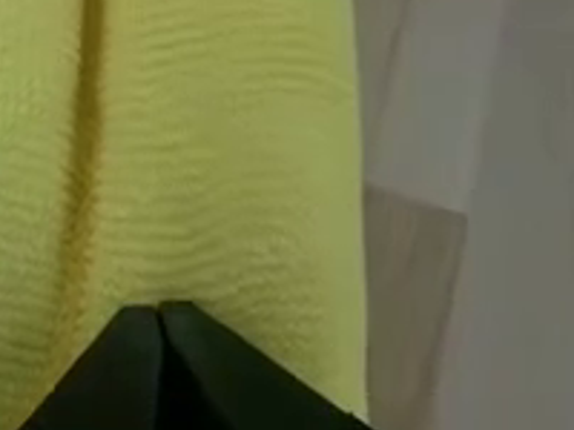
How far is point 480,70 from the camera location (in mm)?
148

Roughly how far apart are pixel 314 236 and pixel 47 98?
0.122 ft

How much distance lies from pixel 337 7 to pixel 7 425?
67mm

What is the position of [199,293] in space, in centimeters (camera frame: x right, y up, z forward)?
(-1.0, -0.9, 10.9)

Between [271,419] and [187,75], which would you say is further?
[187,75]

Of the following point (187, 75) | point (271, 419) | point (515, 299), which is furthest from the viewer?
point (515, 299)

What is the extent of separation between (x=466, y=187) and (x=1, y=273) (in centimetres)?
6.9

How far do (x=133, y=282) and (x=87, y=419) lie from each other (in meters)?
0.037

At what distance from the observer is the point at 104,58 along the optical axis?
119mm

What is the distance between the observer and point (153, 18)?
0.119 m

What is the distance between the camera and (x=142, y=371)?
85 mm

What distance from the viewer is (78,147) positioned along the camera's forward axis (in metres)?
0.117

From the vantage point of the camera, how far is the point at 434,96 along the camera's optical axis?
5.68 inches

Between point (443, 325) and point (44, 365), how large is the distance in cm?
5.6

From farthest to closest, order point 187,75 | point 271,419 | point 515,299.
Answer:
point 515,299
point 187,75
point 271,419

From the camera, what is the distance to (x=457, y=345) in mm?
134

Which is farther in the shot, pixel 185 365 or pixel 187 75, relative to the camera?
pixel 187 75

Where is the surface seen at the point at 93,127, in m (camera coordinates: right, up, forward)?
(-0.025, 0.011, 0.117)

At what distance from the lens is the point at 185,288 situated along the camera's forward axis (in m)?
0.109

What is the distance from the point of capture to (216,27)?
0.390ft

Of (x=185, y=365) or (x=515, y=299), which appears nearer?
(x=185, y=365)

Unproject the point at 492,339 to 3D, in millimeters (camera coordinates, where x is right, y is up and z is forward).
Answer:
(26, -17, 136)
